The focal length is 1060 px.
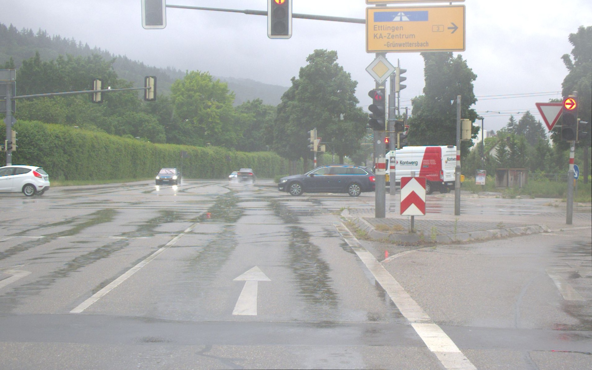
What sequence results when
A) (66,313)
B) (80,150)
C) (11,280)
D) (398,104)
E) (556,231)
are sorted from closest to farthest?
(66,313) → (11,280) → (398,104) → (556,231) → (80,150)

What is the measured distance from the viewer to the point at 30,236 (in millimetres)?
20333

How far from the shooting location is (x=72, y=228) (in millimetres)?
23239

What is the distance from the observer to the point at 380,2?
27.8 m

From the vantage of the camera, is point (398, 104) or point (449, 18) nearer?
point (398, 104)

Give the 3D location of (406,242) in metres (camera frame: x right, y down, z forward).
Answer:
(2.14, 1.15, 20.13)

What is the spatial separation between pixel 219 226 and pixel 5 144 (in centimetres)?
4746

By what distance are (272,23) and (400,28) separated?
3387 millimetres

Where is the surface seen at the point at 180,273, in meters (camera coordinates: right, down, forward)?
(-1.53, 1.24, 14.27)

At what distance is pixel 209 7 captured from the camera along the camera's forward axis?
91.7 ft

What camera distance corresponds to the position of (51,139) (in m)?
70.0

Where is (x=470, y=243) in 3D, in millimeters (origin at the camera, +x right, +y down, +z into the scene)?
(3441, 1208, 20581)

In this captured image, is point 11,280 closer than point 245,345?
No

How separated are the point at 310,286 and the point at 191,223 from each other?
5.10 m

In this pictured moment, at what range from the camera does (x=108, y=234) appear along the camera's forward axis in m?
21.3

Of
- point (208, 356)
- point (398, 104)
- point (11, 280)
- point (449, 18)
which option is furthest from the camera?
point (449, 18)

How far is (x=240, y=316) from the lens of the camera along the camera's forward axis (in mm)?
10559

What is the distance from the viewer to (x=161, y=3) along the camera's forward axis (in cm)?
2777

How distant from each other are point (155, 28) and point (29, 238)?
950 cm

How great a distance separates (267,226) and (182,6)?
23.5 feet

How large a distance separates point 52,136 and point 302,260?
5230 centimetres

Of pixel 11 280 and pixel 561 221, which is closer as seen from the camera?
pixel 11 280

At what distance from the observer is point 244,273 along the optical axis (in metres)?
14.3
